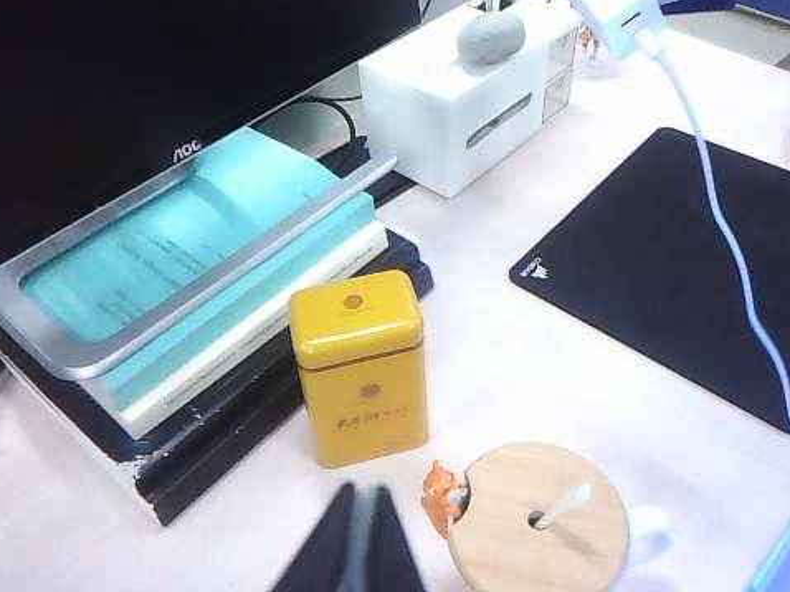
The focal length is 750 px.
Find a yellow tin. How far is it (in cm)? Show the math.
Pixel: (359, 326)
Edge pixels: (301, 382), (421, 354)
Span in the image = √((421 − 301)² + (382 − 354)²) = 123 px
Actual span ≈ 8.1 cm
Distance = focal length × actual span / span in the image = 750 × 8.1 / 123 = 49.4 cm
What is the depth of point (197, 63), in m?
0.52
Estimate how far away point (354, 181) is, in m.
0.65
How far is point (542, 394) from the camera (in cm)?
59.6
